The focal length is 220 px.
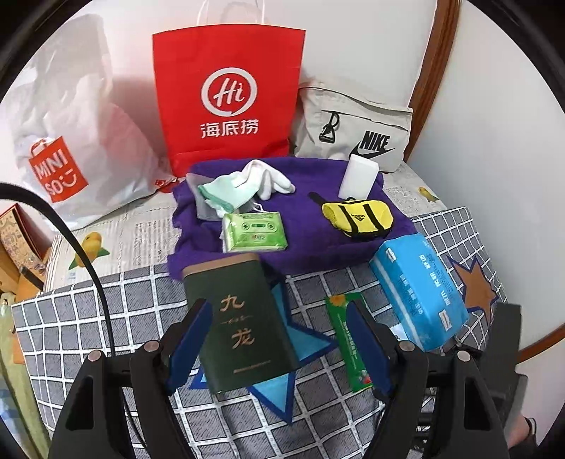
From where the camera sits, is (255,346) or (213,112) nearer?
(255,346)

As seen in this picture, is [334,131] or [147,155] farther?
[334,131]

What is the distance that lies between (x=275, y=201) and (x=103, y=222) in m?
0.300

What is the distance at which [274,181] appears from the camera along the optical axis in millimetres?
319

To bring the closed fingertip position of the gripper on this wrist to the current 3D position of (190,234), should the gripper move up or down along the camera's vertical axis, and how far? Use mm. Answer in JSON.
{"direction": "up", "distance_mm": 47}

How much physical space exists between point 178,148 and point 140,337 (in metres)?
0.299

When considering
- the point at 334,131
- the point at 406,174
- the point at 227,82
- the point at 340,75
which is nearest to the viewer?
the point at 227,82

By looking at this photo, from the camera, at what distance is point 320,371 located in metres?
0.205

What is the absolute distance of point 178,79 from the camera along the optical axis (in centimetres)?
22.0

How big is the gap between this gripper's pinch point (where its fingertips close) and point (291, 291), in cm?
13.0

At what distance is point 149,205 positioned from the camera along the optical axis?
0.313 meters

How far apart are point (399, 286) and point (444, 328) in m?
0.084

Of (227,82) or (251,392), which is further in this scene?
(227,82)

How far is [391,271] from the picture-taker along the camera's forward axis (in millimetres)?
256

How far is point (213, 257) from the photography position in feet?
0.694

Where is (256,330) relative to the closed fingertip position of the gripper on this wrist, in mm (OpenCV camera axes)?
(-18, 35, 38)

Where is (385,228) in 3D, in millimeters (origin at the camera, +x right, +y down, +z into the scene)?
(164, -25, 304)

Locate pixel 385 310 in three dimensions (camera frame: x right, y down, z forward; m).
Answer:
(0.146, 0.088, 0.261)

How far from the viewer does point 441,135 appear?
48.9cm

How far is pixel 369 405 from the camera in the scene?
0.179 m

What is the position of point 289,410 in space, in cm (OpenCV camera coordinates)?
(1.1, 16.9, 17.5)

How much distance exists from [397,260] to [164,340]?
0.851 ft

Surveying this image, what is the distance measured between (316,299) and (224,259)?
0.125 meters

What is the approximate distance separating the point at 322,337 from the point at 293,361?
0.262ft

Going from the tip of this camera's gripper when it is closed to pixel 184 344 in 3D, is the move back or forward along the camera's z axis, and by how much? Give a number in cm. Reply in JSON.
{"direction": "back", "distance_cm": 5.5}

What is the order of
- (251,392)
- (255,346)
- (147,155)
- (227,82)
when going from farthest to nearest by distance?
(147,155), (227,82), (251,392), (255,346)

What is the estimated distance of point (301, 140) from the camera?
15.63 inches
